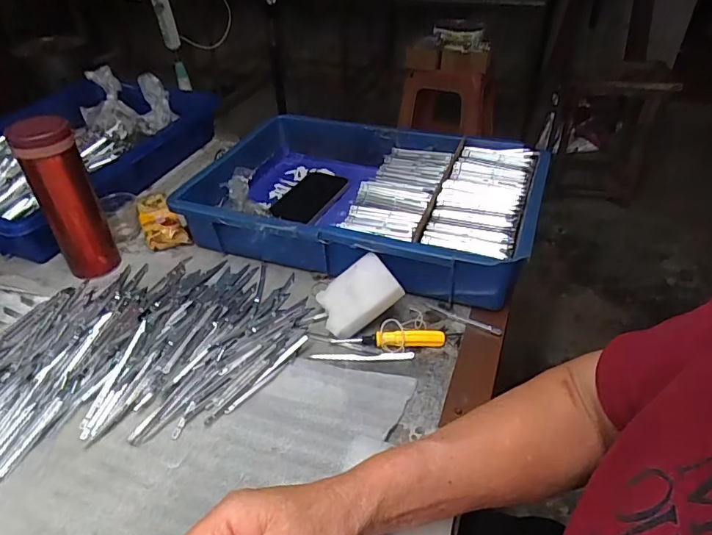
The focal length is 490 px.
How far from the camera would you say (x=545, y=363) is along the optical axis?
1.236 metres

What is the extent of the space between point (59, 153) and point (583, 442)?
1.800 ft

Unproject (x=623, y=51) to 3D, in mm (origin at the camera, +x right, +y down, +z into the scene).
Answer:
(842, -680, 1545)

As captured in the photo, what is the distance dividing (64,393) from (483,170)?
1.687 feet

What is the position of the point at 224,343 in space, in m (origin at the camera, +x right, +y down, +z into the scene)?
(-0.130, 0.075, 0.484)

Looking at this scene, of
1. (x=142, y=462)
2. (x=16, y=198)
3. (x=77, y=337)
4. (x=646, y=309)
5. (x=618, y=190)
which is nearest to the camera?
(x=142, y=462)

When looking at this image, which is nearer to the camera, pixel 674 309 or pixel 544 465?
pixel 544 465

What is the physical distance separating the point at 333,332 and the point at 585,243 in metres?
1.338

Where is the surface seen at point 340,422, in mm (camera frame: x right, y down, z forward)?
(-14, 135, 427)

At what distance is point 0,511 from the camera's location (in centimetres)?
38.0

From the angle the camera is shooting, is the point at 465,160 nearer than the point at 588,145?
Yes

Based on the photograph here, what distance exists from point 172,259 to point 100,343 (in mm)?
170

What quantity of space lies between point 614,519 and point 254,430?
0.283 metres

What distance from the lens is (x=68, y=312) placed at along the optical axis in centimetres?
52.2

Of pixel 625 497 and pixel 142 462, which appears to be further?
pixel 142 462

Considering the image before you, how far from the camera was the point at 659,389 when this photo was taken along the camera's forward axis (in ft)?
0.816

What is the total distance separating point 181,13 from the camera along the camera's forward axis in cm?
202.3

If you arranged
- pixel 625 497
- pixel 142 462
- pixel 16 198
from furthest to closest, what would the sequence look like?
1. pixel 16 198
2. pixel 142 462
3. pixel 625 497

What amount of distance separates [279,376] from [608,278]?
1.215 meters

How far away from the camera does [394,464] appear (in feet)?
0.986

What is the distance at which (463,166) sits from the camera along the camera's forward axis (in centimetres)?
61.9

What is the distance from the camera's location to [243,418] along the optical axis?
1.425 feet

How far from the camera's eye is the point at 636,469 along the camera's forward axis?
247 mm
